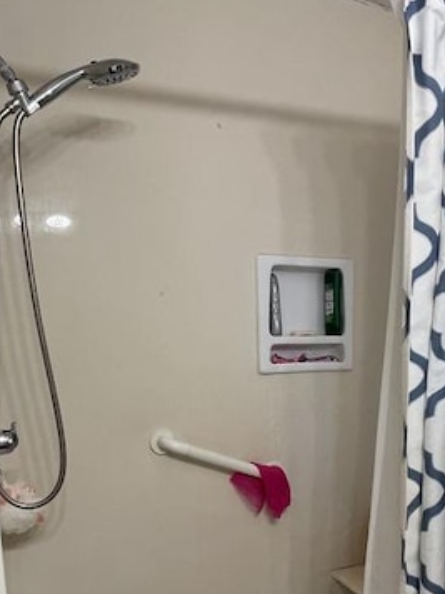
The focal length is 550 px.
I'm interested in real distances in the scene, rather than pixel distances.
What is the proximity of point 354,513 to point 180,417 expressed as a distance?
2.22ft

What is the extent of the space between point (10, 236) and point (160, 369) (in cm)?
46

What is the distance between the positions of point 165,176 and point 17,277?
455mm

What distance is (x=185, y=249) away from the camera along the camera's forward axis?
5.13 feet

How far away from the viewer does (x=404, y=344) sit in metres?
1.00

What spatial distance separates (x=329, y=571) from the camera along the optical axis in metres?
1.62

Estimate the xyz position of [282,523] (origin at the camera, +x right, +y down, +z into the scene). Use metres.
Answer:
(0.19, 0.71, 1.59)

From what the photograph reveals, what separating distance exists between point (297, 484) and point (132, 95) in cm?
113

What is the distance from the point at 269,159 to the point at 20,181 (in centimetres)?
66

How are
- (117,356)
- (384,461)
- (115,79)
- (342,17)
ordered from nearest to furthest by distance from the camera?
(384,461) → (115,79) → (117,356) → (342,17)

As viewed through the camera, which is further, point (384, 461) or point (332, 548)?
point (332, 548)

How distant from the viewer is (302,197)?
169 cm

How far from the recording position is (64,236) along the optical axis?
1468mm

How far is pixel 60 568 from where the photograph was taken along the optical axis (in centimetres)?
137

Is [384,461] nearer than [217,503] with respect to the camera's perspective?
Yes

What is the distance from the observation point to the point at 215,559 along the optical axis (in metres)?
1.52

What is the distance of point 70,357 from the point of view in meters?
1.45

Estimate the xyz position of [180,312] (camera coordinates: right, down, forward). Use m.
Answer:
(-0.10, 0.06, 1.54)

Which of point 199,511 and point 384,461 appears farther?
point 199,511

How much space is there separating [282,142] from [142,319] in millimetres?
637

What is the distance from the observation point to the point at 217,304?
1.58 metres

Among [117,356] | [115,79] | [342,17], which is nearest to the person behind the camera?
[115,79]

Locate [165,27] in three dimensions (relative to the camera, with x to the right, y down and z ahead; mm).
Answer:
(-120, -622, 1610)
